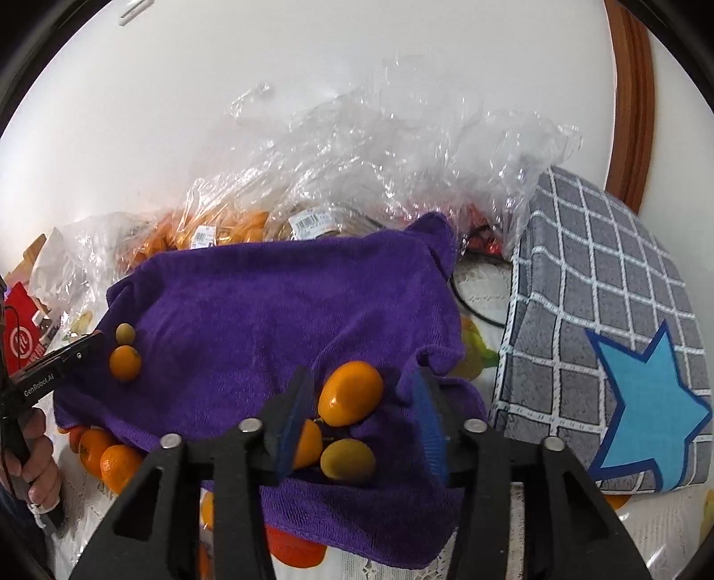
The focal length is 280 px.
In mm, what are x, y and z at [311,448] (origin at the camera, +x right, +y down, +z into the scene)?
(-26, 73, 123)

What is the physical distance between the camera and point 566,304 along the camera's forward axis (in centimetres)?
16.7

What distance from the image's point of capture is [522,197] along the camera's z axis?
7.21 inches

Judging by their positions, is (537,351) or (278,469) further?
(537,351)

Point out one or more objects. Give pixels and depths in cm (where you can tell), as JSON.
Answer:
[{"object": "blue star", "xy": [625, 357]}, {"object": "yellow-brown fruit", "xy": [348, 459], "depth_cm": 11.8}]

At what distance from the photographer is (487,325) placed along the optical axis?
8.05 inches

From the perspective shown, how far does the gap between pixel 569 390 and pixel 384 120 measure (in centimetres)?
29.1

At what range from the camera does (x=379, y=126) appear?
246 millimetres

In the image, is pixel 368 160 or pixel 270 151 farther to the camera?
pixel 270 151

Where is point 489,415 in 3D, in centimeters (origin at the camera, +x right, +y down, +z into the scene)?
(7.3, 6.5, 13.7)

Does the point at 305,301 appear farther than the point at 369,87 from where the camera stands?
No

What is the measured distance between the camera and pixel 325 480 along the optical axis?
0.118 meters

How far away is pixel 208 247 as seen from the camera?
26.6 cm

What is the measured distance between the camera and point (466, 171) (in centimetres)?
20.3

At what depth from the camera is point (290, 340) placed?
205 millimetres

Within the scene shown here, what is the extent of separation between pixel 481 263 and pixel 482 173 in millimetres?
98

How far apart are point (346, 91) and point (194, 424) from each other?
1.309 ft

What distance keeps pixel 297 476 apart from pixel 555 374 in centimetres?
16.4
